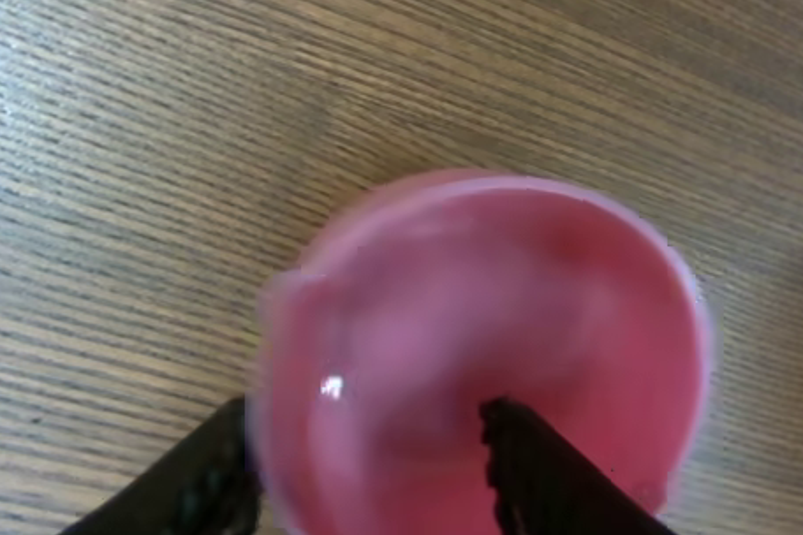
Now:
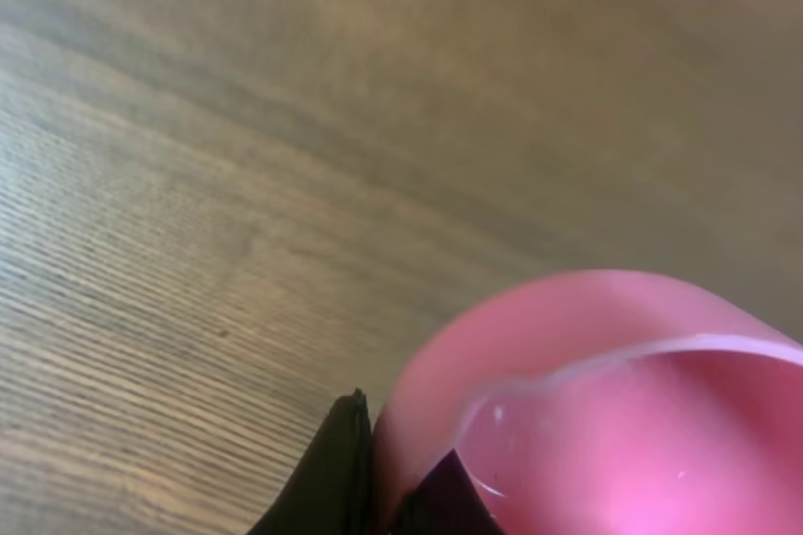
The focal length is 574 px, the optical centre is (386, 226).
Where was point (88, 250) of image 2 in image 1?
[52, 141]
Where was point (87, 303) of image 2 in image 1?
[63, 232]
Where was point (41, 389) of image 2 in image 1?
[8, 380]
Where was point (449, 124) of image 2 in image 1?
out of view
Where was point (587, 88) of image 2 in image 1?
out of view
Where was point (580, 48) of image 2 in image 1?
out of view
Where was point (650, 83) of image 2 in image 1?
out of view
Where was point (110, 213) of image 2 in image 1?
[80, 72]
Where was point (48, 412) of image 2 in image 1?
[26, 415]
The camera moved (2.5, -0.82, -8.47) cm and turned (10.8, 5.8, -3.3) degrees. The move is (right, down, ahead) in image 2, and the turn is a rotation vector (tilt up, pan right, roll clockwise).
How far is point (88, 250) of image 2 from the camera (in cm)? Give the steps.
Match in image 1: (52, 141)
Lens distortion: small
Corrected for the turn = (52, 141) rotated by (-10.8, -5.8, 3.3) degrees = (-23, 226)
Disparity in x = -23 − 88 = -111 px
Pixels from centre = -23 − 386 = -409 px
Depth = (focal length × move right − pixels from centre × move ahead) / disparity = (574 × 2.5 − (-409) × (-8.47)) / (-111) = (1435 − 3464.23) / (-111) = -2029.23 / (-111) = 18.3 cm
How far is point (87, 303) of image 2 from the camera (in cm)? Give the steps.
Match in image 1: (63, 232)
Lens distortion: small
Corrected for the turn = (63, 232) rotated by (-10.8, -5.8, 3.3) degrees = (-28, 324)
Disparity in x = -28 − 87 = -115 px
Pixels from centre = -28 − 386 = -414 px
Depth = (focal length × move right − pixels from centre × move ahead) / disparity = (574 × 2.5 − (-414) × (-8.47)) / (-115) = (1435 − 3506.58) / (-115) = -2071.58 / (-115) = 18.0 cm
